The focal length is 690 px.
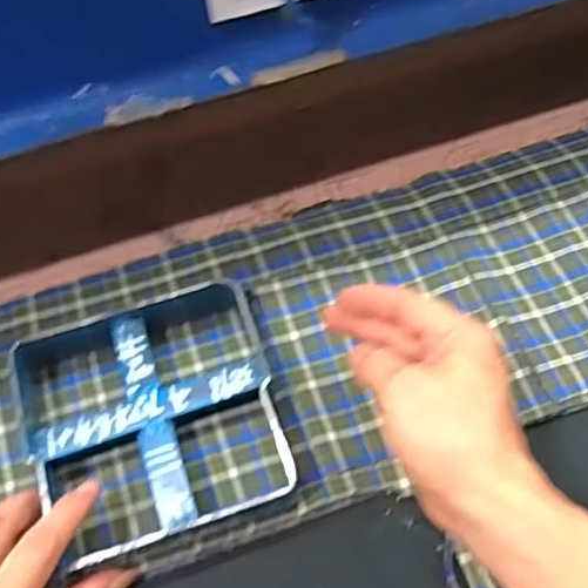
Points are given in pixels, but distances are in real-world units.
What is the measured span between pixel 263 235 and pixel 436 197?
132 millimetres

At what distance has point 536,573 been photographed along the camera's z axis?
278mm

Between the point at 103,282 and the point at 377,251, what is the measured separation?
0.196 m

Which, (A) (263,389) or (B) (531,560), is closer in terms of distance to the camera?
(B) (531,560)

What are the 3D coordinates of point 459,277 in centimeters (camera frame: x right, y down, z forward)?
(11.6, -1.1, 47.9)

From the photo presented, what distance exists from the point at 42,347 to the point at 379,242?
242 mm

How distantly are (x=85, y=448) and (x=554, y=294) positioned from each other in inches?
12.71

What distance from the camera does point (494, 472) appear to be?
0.292 meters

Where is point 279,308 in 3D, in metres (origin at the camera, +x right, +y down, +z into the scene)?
(-0.009, 0.010, 0.474)

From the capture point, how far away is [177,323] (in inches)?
18.82

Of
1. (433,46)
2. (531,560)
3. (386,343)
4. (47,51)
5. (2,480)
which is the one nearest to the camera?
(531,560)

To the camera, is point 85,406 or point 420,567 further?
point 85,406

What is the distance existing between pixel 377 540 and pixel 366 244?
21.0 cm

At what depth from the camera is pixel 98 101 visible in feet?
1.410

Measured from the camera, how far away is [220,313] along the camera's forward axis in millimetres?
475

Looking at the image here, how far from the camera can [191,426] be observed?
17.07 inches

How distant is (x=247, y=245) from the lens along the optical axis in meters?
0.513

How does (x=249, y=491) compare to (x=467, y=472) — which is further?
(x=249, y=491)

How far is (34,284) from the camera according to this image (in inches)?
20.32

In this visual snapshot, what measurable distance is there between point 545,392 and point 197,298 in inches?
9.35

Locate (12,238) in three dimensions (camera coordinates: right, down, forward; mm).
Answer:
(-256, -48, 659)

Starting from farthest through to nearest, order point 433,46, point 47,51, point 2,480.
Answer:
point 433,46 > point 47,51 > point 2,480

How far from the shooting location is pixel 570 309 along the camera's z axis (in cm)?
46.3
